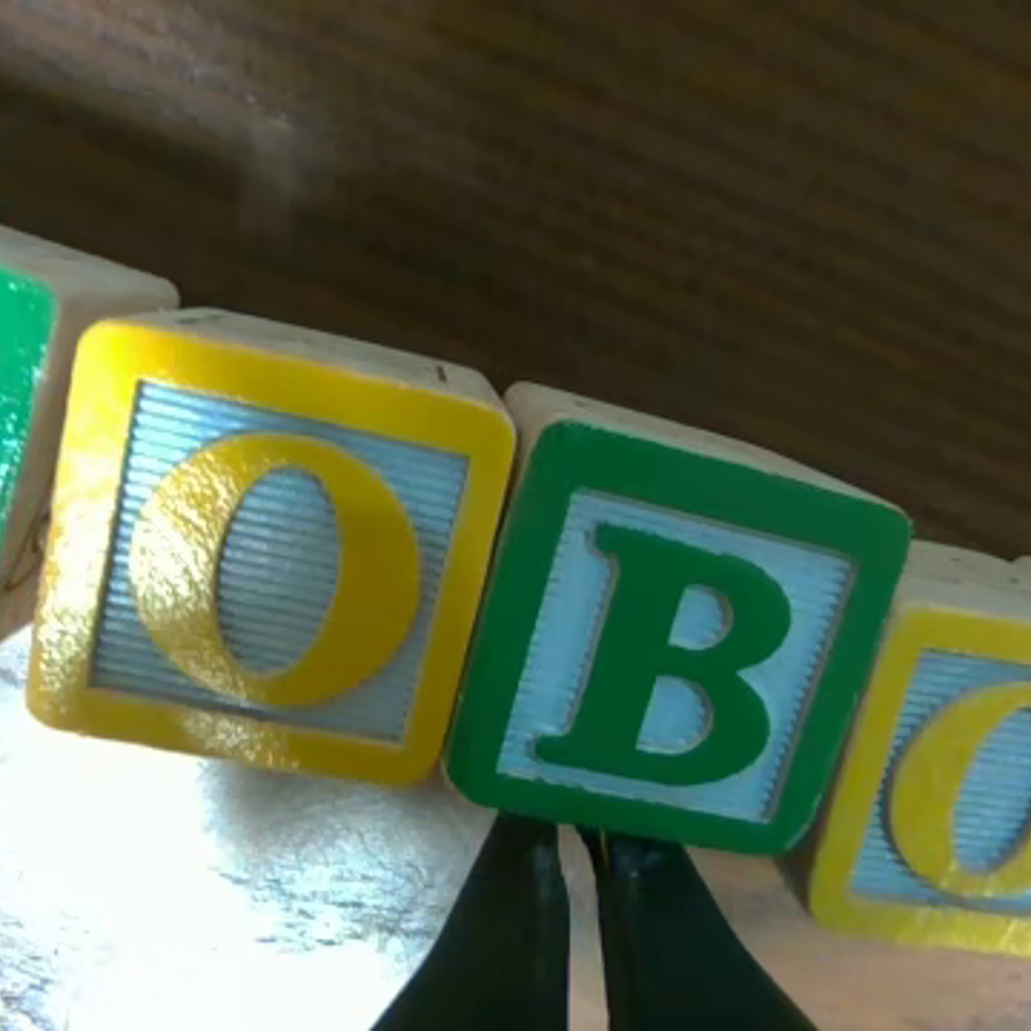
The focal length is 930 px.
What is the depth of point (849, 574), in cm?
6.9
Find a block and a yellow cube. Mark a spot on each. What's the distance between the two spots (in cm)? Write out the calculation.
Block: at (694, 559), depth: about 6.7 cm
Yellow cube: at (287, 456), depth: about 6.3 cm
Gap across the image: about 2.9 cm
Depth gap = 6.7 - 6.3 = 0.4 cm
Distance = sqrt(gap across the image^2 + depth gap^2) = sqrt(2.9^2 + 0.4^2) = 2.9 cm
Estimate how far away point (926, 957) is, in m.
0.12
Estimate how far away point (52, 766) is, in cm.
9.6
